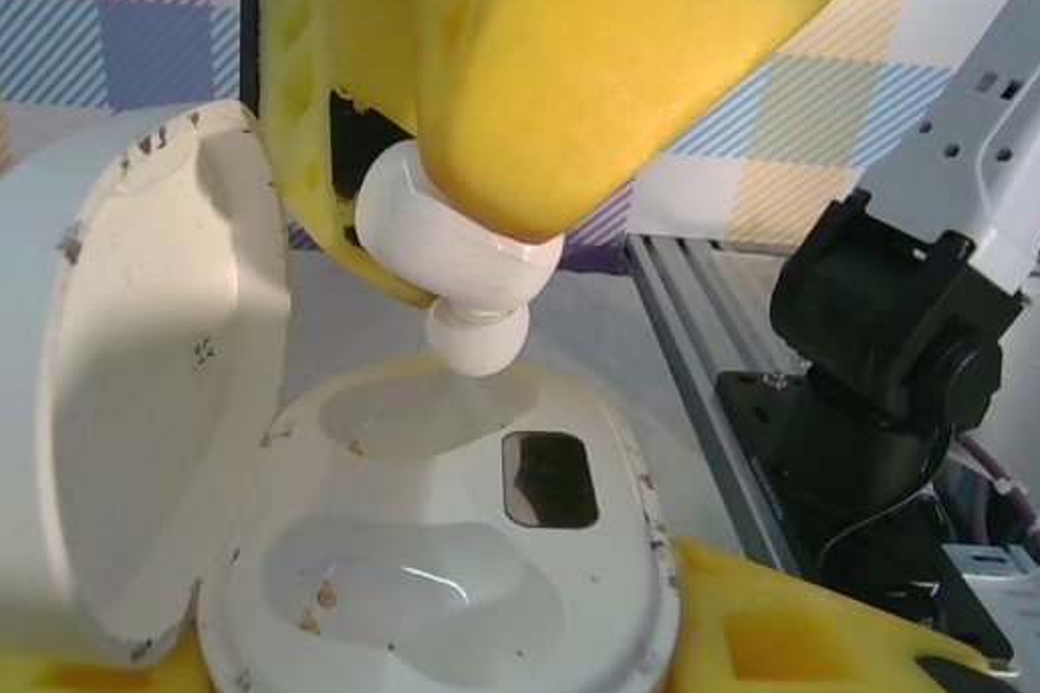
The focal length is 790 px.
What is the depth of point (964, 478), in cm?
42.9
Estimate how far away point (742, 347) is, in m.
0.534
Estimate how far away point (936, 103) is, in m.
0.329
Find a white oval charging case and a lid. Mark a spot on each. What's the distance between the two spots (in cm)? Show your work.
White oval charging case: at (406, 585), depth ≈ 6.1 cm
Lid: at (39, 528), depth ≈ 4.3 cm
Gap in the image plane ≈ 2.2 cm
Depth gap = 6.1 - 4.3 = 1.8 cm
Distance = √(gap in the image plane² + depth gap²) = √(2.2² + 1.8²) = 2.8 cm
